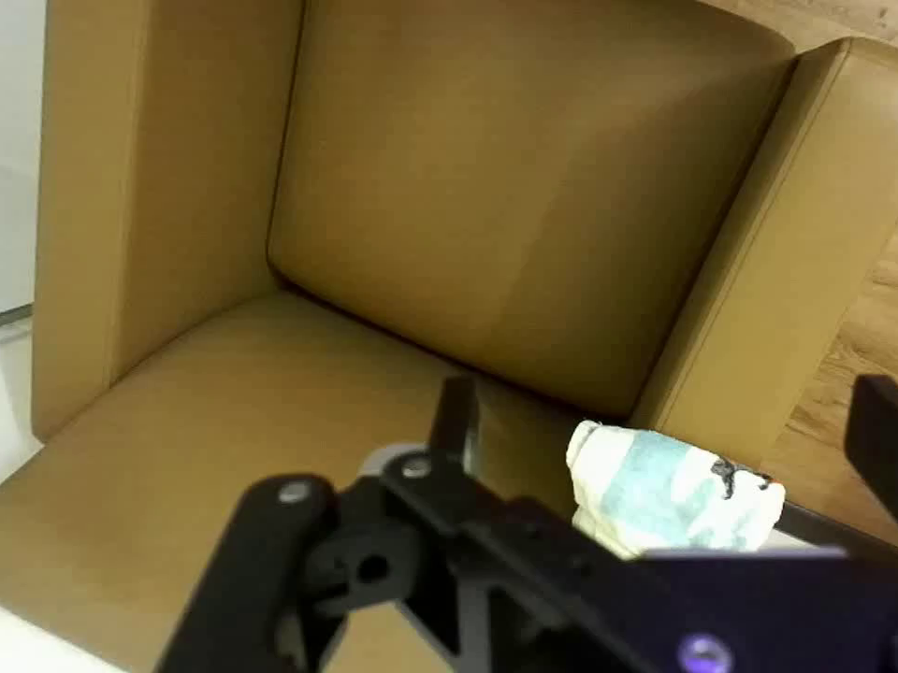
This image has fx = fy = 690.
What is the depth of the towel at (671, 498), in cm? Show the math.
Real size: about 18.0 cm
Opposite edges: (572, 483), (779, 516)
Size in the image = sqrt((779 - 572)^2 + (516 - 483)^2) = 210 px
Depth = focal length * real size / size in the image = 690 * 18.0 / 210 = 59.1 cm
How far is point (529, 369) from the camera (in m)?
0.903
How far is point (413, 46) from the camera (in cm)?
76.3
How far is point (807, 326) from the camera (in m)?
0.560
